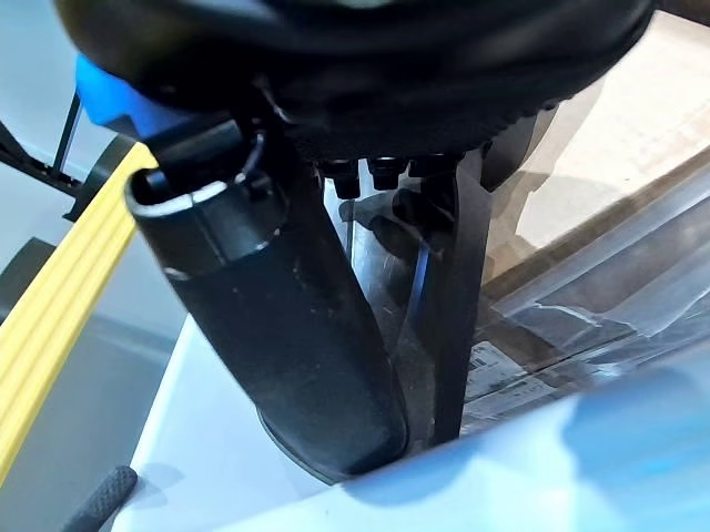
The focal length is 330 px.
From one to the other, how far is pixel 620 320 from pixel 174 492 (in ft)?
0.844

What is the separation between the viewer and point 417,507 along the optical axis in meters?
0.075

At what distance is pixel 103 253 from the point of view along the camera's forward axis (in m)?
0.365

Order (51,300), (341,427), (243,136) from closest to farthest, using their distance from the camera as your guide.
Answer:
(243,136) < (341,427) < (51,300)

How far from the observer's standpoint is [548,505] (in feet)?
0.220

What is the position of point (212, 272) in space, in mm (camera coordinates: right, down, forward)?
(-22, -1, 51)

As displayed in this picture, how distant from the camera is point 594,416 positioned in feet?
0.179

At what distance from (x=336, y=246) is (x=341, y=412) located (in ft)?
0.120

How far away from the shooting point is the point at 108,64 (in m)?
0.044

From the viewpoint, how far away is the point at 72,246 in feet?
1.153

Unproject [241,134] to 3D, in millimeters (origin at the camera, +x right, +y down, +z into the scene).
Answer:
(-16, -20, 48)

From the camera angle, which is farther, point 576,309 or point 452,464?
point 576,309

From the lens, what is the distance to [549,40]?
4.3 cm

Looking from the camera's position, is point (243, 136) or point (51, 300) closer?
point (243, 136)

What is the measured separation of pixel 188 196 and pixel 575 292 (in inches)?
7.36

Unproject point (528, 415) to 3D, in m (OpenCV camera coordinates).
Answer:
(0.041, 0.033, 0.079)

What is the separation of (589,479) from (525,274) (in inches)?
4.60

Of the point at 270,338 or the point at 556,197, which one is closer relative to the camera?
the point at 270,338

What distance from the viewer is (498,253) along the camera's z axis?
0.578ft

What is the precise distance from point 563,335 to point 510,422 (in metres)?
0.146

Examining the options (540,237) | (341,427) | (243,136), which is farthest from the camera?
(540,237)

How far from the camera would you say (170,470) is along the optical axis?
7.06 inches

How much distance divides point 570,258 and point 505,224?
3.6cm
